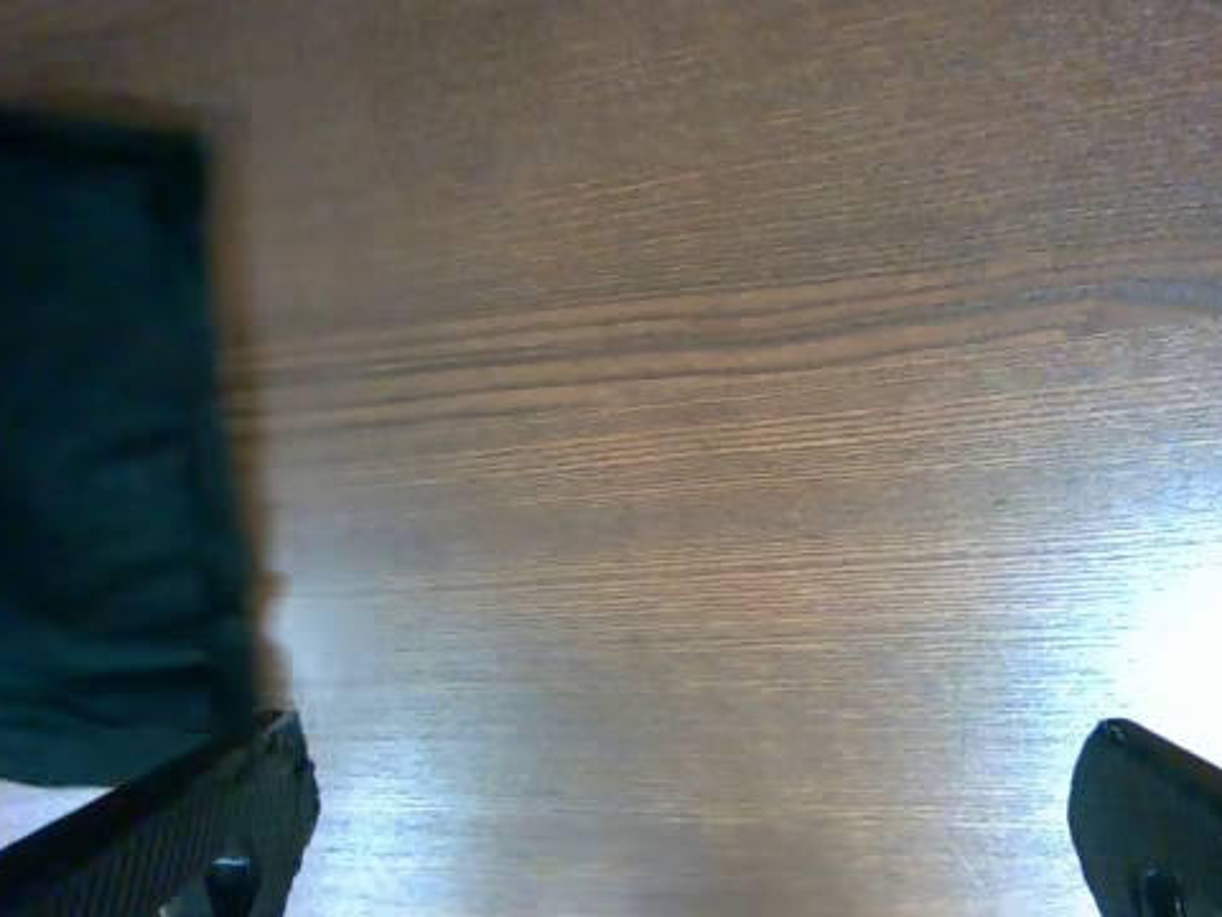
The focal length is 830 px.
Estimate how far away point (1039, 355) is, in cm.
27.1
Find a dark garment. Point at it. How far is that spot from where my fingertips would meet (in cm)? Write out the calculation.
Where the fingertips would meet: at (690, 759), depth ~ 9.5 cm
Dark garment: at (70, 648), depth ~ 37.3 cm
Forward = object depth - fingertip depth = 37.3 - 9.5 = 27.8 cm
Right of the fingertips ~ -28.4 cm
Down from the fingertips ~ 5.3 cm
Total distance = sqrt(forward**2 + right**2 + down**2) = sqrt(27.8**2 + (-28.4)**2 + 5.3**2) = 40.1 cm
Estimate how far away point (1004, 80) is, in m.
0.255
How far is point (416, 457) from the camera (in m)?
0.325
